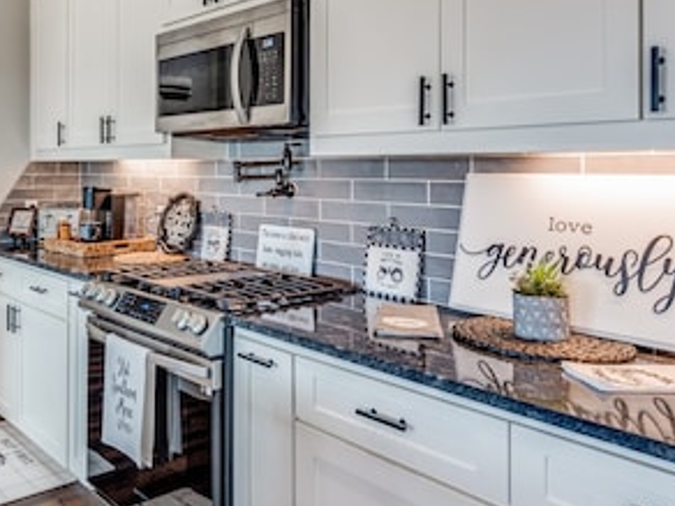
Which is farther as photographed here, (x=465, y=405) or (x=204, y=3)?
(x=204, y=3)

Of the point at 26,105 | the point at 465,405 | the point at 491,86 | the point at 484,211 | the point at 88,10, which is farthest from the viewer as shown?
the point at 26,105

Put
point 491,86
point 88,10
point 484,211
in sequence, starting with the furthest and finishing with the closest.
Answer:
1. point 88,10
2. point 484,211
3. point 491,86

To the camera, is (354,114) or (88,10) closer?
(354,114)

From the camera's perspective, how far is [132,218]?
10.9 feet

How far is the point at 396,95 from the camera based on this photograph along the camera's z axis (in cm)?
188

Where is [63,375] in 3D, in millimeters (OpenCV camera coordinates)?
(-1137, 513, 2638)

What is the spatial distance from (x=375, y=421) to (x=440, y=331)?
330 millimetres

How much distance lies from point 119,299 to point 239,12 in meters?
1.06

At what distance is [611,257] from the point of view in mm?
1835

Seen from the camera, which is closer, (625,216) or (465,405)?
(465,405)

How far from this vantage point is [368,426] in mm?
1618

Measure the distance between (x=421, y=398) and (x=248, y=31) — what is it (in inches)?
49.8

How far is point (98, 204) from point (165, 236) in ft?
1.45

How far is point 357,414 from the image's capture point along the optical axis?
1.64 metres

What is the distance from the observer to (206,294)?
82.8 inches

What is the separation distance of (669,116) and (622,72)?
13 centimetres

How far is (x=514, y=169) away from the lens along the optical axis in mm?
2025

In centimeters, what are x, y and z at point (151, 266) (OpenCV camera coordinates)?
(-78, 6, 268)

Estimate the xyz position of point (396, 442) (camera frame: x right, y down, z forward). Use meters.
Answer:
(0.11, 0.41, 1.57)

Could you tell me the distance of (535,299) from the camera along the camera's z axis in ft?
5.67

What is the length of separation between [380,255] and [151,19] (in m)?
1.32

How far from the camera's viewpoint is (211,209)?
9.62 feet
